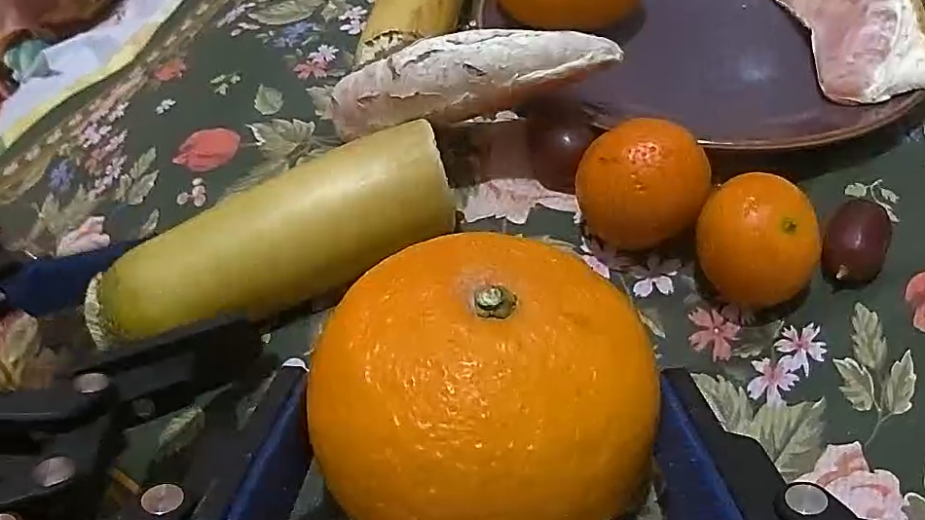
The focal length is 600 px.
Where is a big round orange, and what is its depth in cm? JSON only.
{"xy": [483, 384], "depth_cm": 8.8}
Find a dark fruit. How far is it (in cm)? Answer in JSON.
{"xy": [856, 239], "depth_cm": 13.7}
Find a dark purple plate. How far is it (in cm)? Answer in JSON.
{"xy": [721, 62], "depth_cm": 21.2}
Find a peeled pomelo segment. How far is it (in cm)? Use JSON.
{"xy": [872, 41], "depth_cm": 17.2}
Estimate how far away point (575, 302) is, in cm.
10.0
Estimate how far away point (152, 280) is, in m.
0.148
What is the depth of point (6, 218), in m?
0.244
